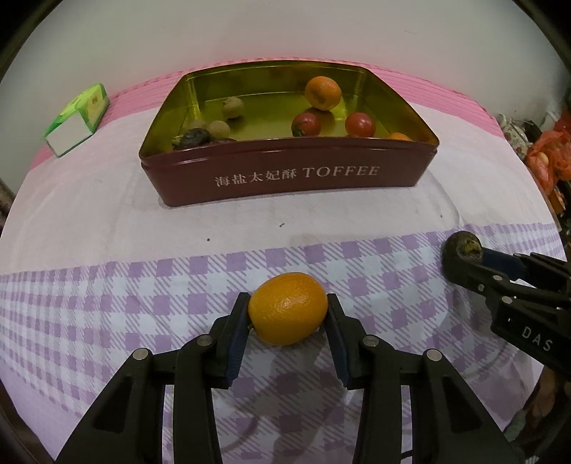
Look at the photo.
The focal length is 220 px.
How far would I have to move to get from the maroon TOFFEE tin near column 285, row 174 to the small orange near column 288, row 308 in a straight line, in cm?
About 9.3 centimetres apart.
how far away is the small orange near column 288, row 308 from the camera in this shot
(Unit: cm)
9.7 centimetres or so.
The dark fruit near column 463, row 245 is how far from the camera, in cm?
About 12.7 centimetres from the camera.
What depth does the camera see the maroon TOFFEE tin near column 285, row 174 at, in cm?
14.8 centimetres from the camera.
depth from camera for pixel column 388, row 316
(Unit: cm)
It's 12.6 centimetres away.
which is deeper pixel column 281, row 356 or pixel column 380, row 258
Pixel column 380, row 258 is farther.
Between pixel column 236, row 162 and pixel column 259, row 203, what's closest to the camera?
Pixel column 236, row 162 is closer.
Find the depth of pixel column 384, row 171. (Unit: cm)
Its depth is about 15.6 centimetres.
